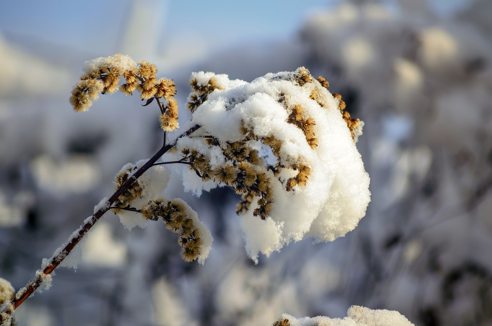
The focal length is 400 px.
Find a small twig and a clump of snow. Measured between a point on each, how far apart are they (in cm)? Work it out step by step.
Small twig: pixel (173, 162), depth ≈ 18.1 cm
Clump of snow: pixel (324, 161), depth ≈ 19.0 cm
Gap across the image ≈ 7.0 cm
Depth gap = 19.0 − 18.1 = 0.9 cm
Straight-line distance = √(gap across the image² + depth gap²) = √(7.0² + 0.9²) = 7.1 cm
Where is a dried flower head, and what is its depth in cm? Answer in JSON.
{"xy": [133, 81], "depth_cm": 18.3}
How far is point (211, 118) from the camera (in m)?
0.18
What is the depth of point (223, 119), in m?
0.18
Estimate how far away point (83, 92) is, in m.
0.18
